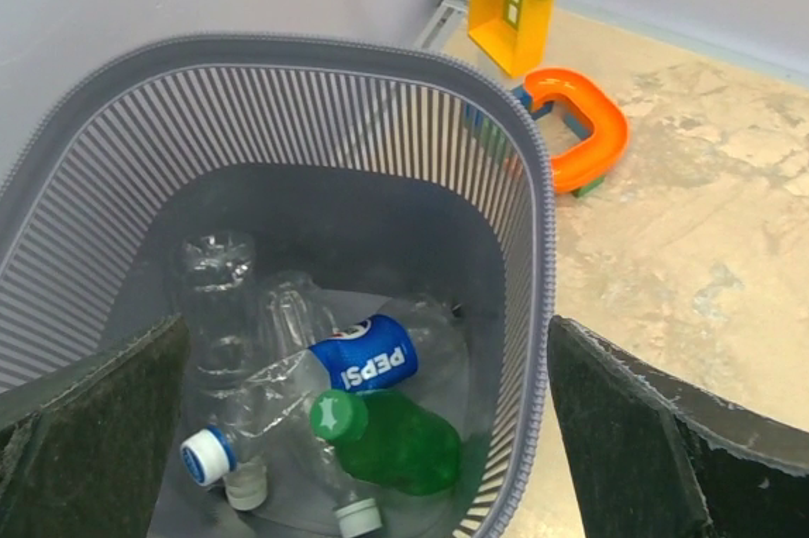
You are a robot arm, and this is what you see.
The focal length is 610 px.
1. Does the green bottle at (398, 441) measure less than 30mm from side to side?
A) Yes
B) No
B)
2. From the camera, how far is the Pepsi-labelled bottle at (362, 355)?
A) 429mm
B) 291mm
A)
3. depth from camera for the green bottle at (398, 441)
A) 854mm
B) 394mm
C) 1851mm
B)
